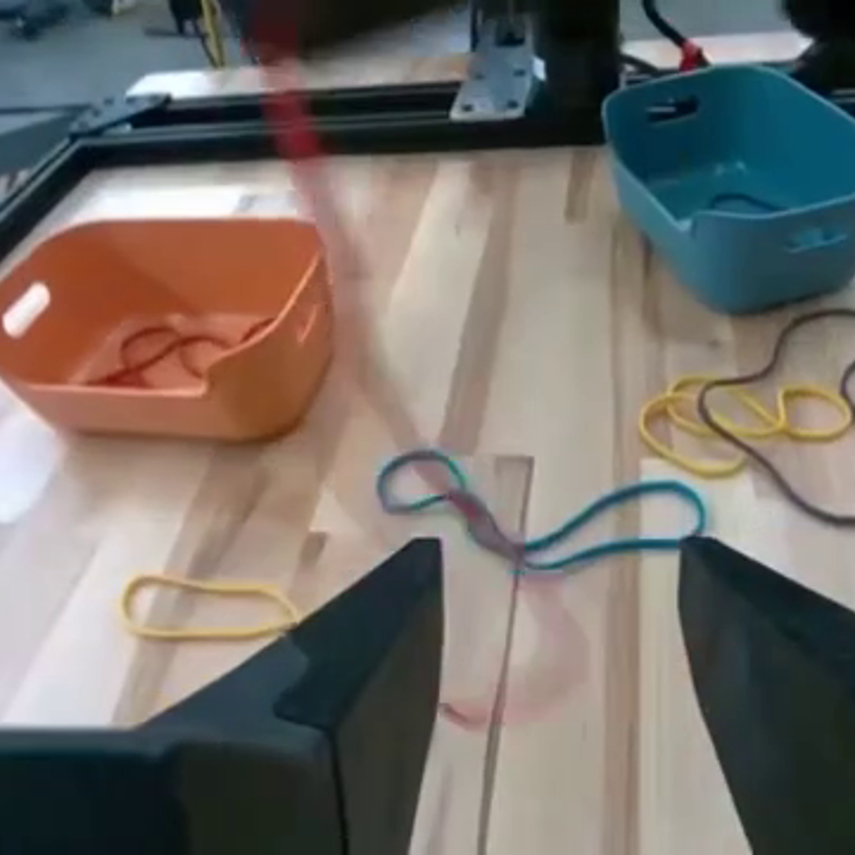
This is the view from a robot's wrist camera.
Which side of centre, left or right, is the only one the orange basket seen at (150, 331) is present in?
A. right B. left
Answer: B
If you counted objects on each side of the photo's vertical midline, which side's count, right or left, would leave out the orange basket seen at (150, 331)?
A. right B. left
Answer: A
